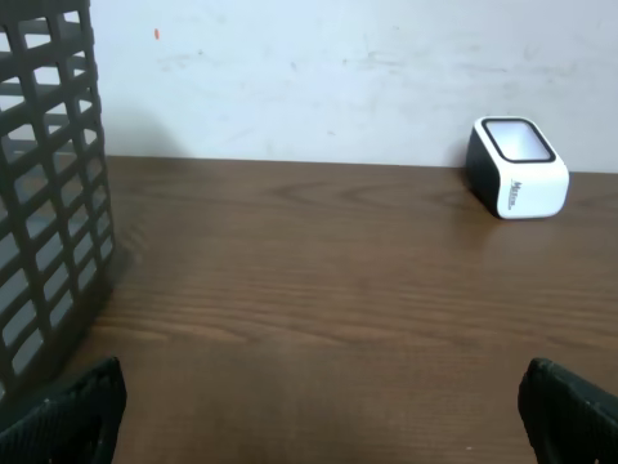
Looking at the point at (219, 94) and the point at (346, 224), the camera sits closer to the point at (346, 224).
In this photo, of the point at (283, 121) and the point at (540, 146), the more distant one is the point at (283, 121).
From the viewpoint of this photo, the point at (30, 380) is 0.24 m away.
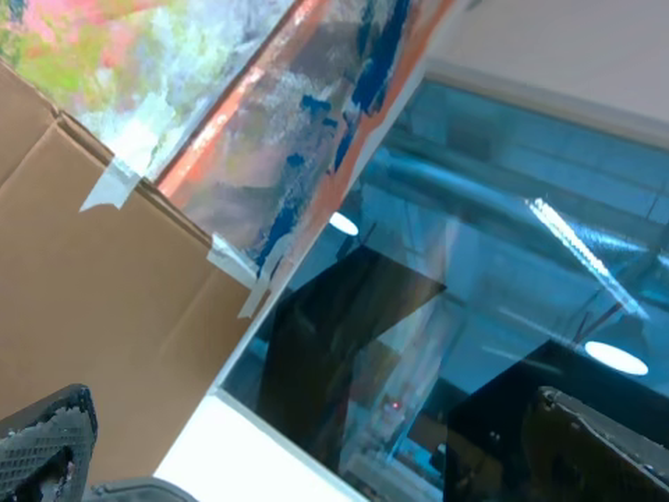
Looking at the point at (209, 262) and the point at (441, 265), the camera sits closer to the point at (209, 262).
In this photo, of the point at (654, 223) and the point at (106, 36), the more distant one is the point at (654, 223).
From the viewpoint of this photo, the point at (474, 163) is 1.05 m away.
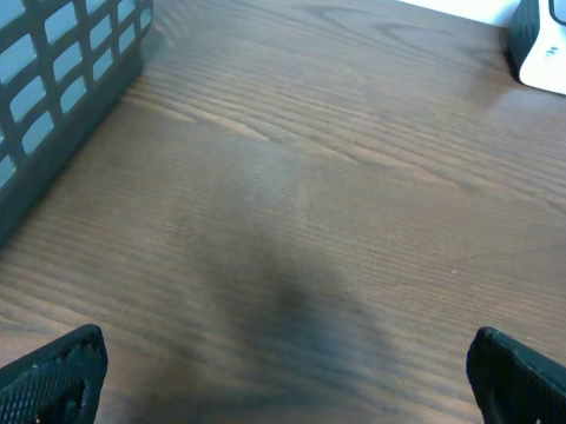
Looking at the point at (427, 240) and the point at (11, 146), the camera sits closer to the point at (11, 146).
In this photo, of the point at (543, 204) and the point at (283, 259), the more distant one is the point at (543, 204).
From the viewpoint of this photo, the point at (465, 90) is 0.40 m away.
